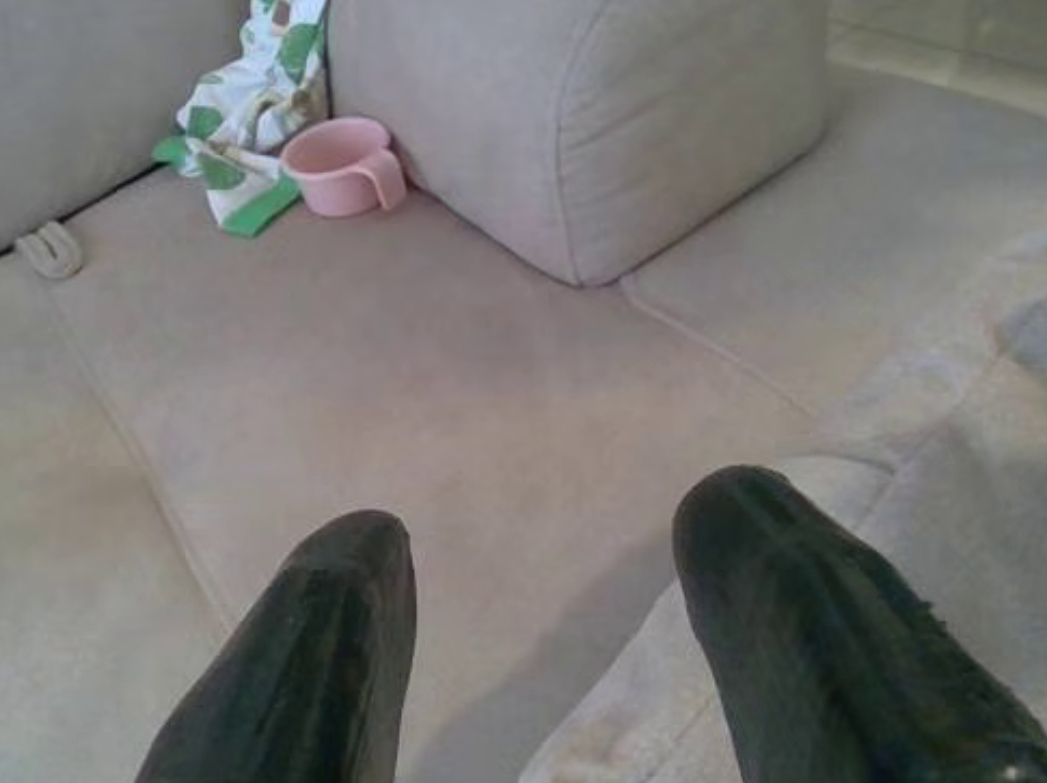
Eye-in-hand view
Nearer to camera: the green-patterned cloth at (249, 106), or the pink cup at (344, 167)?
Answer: pink cup
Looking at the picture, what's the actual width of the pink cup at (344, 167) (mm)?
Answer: 64
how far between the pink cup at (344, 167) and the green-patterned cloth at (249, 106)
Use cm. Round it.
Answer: 15
